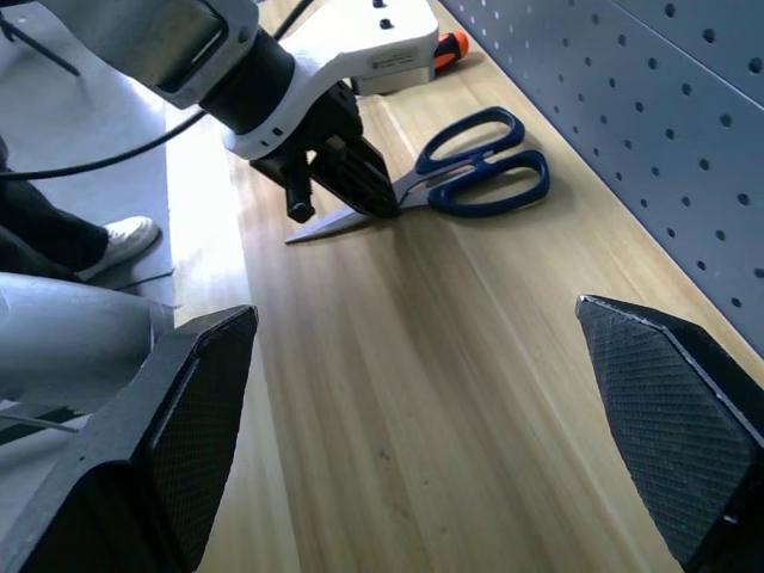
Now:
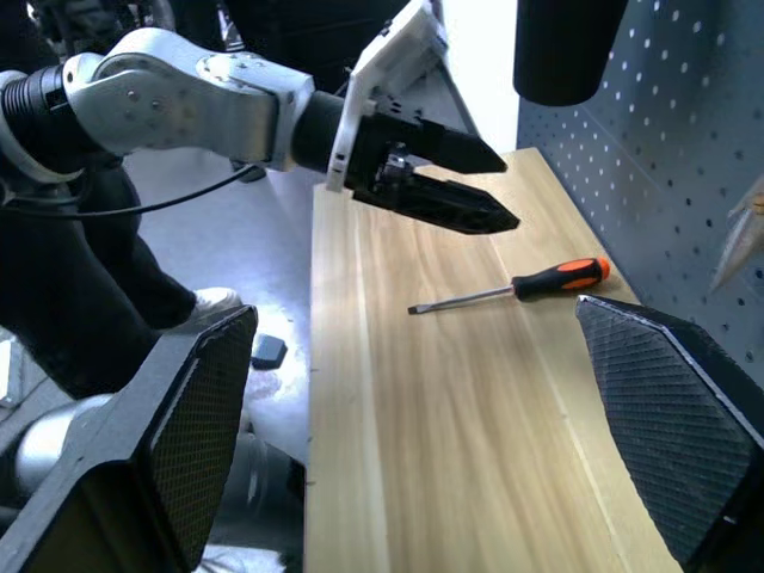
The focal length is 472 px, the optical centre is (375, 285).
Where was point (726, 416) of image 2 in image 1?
on the gripper
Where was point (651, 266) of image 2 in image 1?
[502, 21]
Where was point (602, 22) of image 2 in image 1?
out of view
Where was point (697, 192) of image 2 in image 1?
out of view
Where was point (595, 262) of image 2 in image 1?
[451, 37]
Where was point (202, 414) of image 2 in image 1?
on the gripper
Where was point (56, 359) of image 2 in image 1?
out of view
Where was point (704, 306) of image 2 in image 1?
[548, 33]
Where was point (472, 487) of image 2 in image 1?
[335, 262]
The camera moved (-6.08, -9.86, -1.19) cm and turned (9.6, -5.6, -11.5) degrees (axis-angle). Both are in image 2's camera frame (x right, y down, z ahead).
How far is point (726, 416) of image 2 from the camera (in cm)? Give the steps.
In image 1: it moves with the camera, so can't triangulate
Depth: about 6.1 cm
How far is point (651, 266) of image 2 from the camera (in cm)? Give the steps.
In image 1: (502, 21)
Lens distortion: small
Corrected for the turn = (502, 21) rotated by (-9.6, 5.6, 11.5) degrees = (583, 142)
Parallax in y = 142 - 266 = -124 px
Pixels from centre = 142 - 285 = -143 px
Depth = (focal length * move down - pixels from centre * move ahead) / parallax = (472 * (-9.86) - (-143) * (-1.19)) / (-124) = (-4653.92 - 170.17) / (-124) = -4824.09 / (-124) = 38.9 cm
